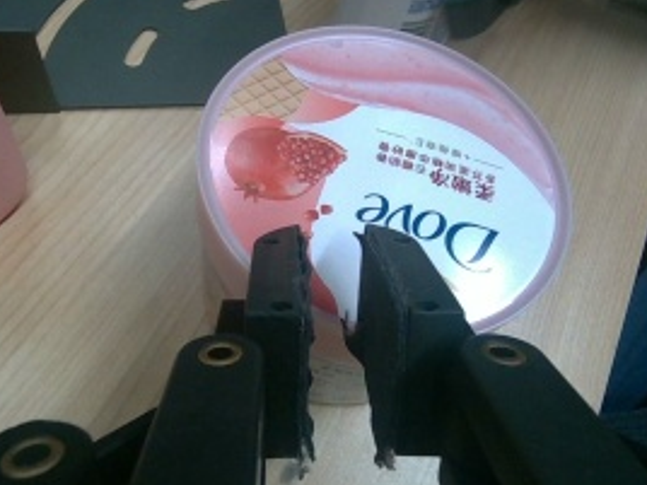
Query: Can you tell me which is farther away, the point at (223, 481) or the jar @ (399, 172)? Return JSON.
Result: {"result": "jar @ (399, 172)"}
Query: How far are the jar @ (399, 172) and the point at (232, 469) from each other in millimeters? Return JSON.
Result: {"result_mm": 94}
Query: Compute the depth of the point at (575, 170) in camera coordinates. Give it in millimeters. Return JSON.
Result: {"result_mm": 244}
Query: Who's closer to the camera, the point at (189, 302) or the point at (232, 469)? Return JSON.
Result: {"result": "point at (232, 469)"}
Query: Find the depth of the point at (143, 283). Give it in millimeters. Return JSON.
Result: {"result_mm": 179}
